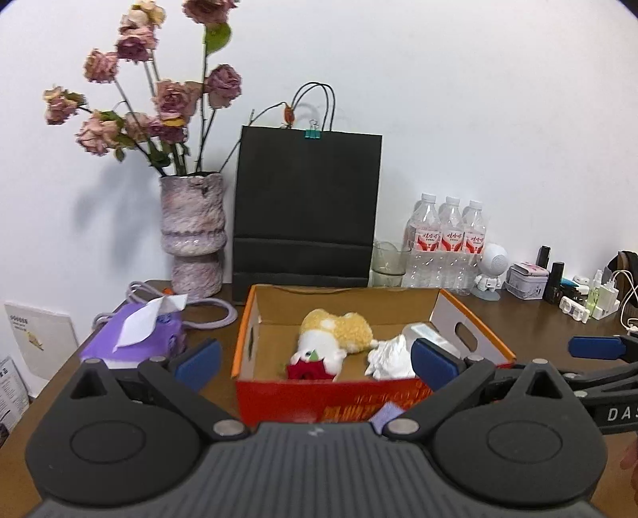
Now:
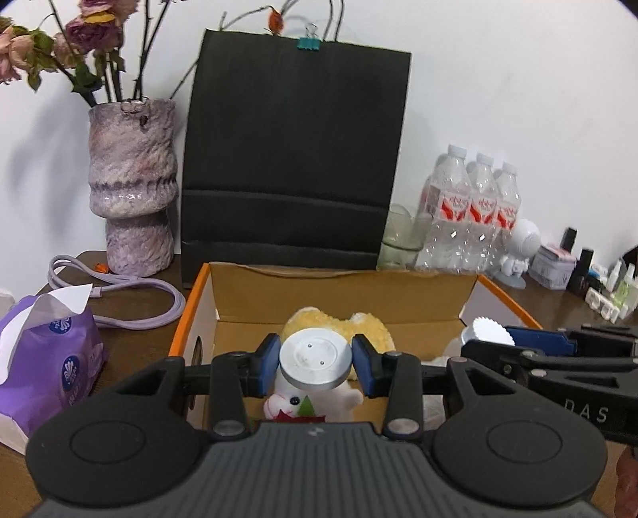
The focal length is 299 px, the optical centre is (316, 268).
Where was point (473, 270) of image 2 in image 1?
[450, 288]
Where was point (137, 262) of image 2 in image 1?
[198, 287]
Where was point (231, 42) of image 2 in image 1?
[260, 134]
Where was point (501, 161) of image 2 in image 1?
[468, 200]
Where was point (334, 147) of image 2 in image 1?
[333, 207]
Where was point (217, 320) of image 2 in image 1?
[260, 323]
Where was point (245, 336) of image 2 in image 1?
[278, 333]
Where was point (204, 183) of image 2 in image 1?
[248, 233]
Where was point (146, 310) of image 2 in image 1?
[209, 318]
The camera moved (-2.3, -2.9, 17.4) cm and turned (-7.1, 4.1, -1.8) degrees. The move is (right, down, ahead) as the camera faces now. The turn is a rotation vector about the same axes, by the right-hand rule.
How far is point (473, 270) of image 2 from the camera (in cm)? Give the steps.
In image 1: (450, 288)
Lens distortion: too large to triangulate
Depth ≈ 51.9 cm
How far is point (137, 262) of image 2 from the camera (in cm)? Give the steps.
In image 1: (198, 287)
Lens distortion: too large to triangulate
Depth ≈ 35.5 cm
